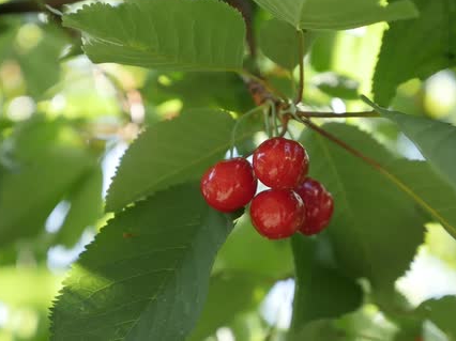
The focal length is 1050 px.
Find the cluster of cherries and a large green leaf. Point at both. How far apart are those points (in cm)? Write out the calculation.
Cluster of cherries: pixel (277, 200), depth ≈ 37.0 cm
Large green leaf: pixel (365, 208), depth ≈ 43.5 cm
Offset in the image plane ≈ 3.9 cm
Depth offset = 43.5 - 37.0 = 6.5 cm
Straight-line distance = √(offset in the image plane² + depth offset²) = √(3.9² + 6.5²) = 7.6 cm
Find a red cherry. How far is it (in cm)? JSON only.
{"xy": [228, 185], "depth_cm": 37.1}
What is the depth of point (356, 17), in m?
0.33
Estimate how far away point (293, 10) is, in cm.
33.7
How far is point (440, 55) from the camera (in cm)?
40.2
